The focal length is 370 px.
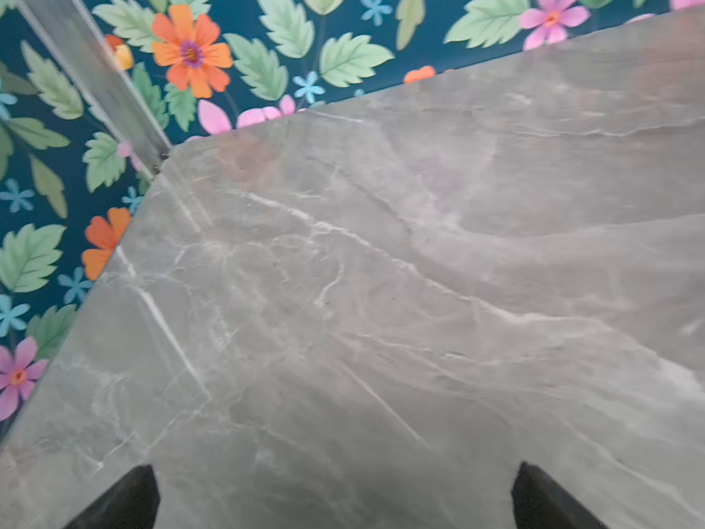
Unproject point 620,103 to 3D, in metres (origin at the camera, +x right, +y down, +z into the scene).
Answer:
(0.194, -0.109, 0.279)

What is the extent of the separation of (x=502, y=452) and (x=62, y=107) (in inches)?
19.61

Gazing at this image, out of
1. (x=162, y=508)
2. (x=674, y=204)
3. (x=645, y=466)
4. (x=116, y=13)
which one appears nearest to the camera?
(x=645, y=466)

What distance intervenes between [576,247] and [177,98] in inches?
17.73

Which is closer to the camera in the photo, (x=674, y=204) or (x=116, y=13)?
(x=674, y=204)

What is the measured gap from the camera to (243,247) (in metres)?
0.287

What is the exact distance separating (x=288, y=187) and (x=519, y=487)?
10.77 inches

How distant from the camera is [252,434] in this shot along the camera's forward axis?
0.618 feet

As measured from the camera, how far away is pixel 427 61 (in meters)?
0.408

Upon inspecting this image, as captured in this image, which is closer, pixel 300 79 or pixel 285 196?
pixel 285 196

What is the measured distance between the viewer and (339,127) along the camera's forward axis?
1.195 ft

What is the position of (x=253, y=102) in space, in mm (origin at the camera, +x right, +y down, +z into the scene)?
(-121, -182, 445)

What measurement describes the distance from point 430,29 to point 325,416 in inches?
14.67

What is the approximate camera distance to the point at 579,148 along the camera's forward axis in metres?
0.261

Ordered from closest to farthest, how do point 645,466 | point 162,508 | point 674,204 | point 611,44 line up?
point 645,466 < point 162,508 < point 674,204 < point 611,44

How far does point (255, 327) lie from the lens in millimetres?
234

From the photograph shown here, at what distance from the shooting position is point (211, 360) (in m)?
0.226

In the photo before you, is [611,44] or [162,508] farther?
[611,44]

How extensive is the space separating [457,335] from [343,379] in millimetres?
65

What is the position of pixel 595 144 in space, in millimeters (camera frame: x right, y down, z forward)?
(164, -75, 259)

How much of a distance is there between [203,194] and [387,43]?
243mm

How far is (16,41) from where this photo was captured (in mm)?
349

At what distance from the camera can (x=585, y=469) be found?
0.480 ft
